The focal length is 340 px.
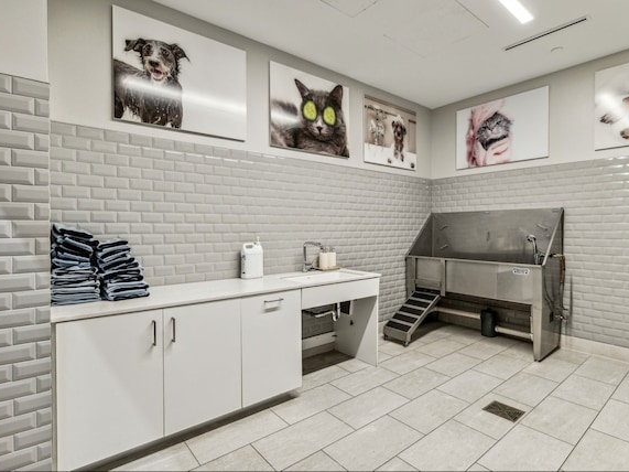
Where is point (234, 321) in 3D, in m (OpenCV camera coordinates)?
(-0.57, 0.60, 2.35)

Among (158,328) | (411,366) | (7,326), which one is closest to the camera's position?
(7,326)

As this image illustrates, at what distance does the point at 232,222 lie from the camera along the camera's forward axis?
120 inches

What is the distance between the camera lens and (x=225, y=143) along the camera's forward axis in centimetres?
299

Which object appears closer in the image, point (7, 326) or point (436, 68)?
point (7, 326)

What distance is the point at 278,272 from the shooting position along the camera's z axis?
11.1 ft

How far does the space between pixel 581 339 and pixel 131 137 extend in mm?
4967

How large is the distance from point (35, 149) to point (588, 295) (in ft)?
16.7

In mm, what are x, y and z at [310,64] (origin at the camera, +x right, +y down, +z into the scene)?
(-53, -1839, 3622)

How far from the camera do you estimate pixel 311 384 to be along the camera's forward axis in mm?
3018

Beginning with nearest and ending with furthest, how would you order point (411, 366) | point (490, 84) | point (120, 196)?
point (120, 196)
point (411, 366)
point (490, 84)

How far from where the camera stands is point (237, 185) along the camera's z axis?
306 centimetres

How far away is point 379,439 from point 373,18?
128 inches

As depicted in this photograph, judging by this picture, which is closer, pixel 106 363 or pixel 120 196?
pixel 106 363

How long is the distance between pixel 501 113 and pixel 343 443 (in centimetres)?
432

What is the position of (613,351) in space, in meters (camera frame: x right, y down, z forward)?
(3.16, 1.22, 3.68)

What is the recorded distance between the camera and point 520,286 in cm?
373

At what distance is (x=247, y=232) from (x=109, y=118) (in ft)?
4.58

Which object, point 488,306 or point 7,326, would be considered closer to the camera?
point 7,326

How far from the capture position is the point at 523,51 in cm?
352

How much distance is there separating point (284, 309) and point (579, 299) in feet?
11.3

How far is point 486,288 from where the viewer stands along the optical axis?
4.01 metres

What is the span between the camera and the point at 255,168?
10.4 ft
